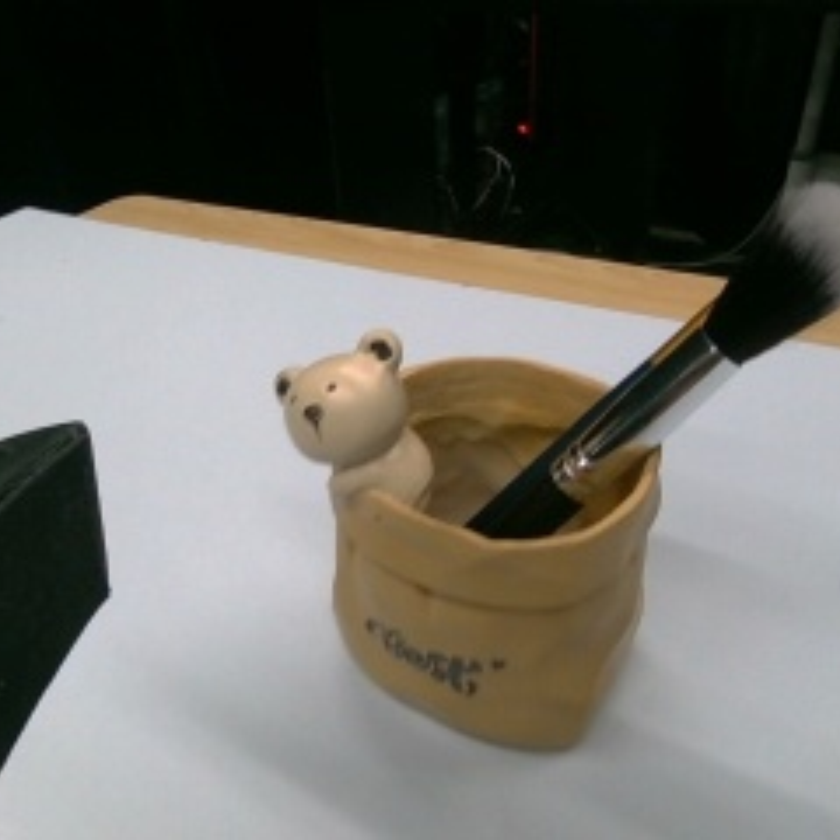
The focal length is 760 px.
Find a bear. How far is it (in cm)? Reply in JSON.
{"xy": [341, 393], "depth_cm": 16.0}
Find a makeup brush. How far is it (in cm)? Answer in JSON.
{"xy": [810, 267], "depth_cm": 13.8}
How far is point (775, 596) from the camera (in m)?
0.229
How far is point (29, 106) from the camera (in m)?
1.286
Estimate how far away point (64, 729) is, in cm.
21.5
